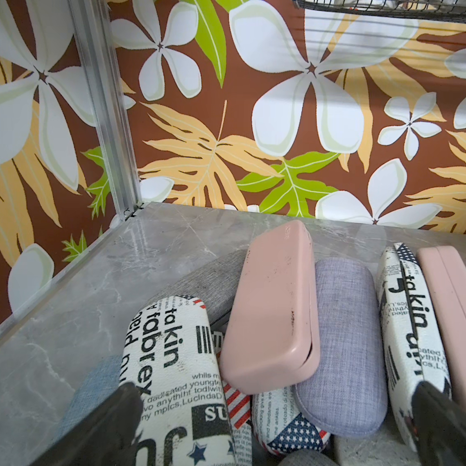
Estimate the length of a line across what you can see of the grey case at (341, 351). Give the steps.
Physical size ~ 14.7 cm
Edges: (341, 258), (341, 435)
Apparent size = 435 - 258 = 177 px
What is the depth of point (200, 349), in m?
0.18
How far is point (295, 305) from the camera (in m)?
0.20
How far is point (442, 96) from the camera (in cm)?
42.2
